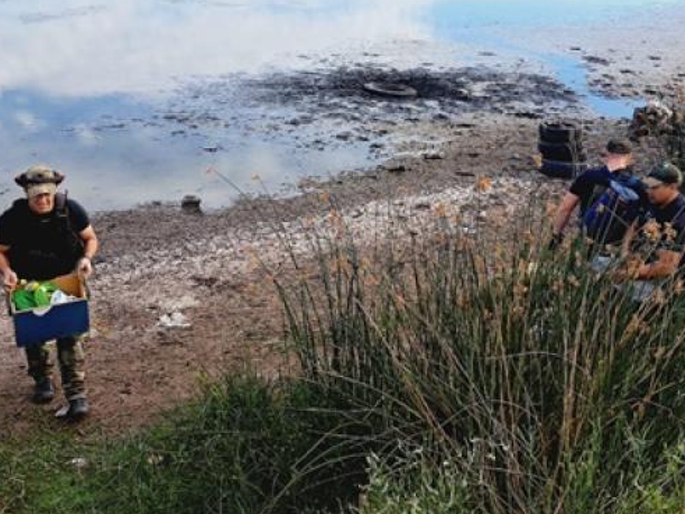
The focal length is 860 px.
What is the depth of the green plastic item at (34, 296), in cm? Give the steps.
Endpoints: (11, 295), (58, 293)
Actual size ≈ 26.2 cm
Size in pixels = sqrt((58 - 11)^2 + (295 - 293)^2) = 47 px
Depth = focal length * actual size / size in pixels = 860 * 26.2 / 47 = 479.4 cm
